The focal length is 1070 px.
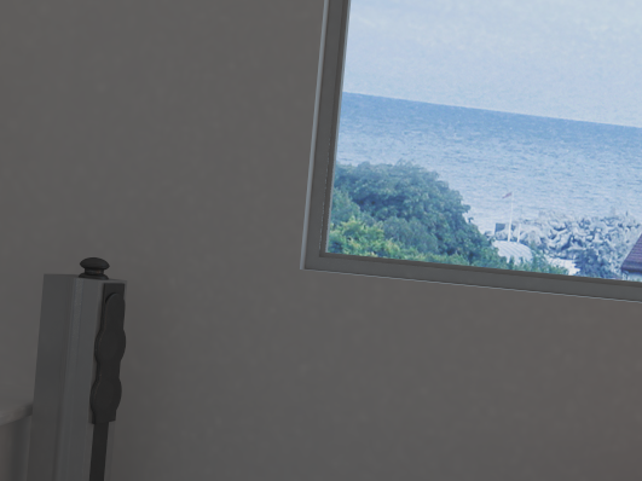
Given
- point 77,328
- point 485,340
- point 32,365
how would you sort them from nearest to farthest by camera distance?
1. point 77,328
2. point 485,340
3. point 32,365

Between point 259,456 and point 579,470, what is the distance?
45.4 inches

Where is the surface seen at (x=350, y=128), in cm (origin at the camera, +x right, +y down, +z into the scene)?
(11, -42, 404)

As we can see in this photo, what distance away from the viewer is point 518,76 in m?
3.95

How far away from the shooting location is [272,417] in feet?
12.9

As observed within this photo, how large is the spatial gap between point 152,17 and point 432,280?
1432mm

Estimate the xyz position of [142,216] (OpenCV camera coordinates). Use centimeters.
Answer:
(-67, -9, 403)

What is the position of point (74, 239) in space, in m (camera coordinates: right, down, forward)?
(-0.94, 0.00, 4.07)

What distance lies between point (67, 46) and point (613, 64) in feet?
6.64

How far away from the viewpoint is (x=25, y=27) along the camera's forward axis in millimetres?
4111

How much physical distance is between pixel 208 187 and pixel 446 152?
89 cm

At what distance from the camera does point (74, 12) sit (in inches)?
161

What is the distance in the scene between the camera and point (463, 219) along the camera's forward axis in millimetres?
3969

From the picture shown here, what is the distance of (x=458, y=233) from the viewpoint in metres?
3.97

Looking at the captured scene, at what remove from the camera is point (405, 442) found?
3.86 m

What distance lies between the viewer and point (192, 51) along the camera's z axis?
13.1ft

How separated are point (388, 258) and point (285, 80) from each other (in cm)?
76

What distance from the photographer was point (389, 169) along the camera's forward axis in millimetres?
4014

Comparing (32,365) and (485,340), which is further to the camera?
(32,365)

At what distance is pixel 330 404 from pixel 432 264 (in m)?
0.64

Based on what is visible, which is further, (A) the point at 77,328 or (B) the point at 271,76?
(B) the point at 271,76

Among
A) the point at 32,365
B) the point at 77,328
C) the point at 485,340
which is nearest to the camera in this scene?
the point at 77,328
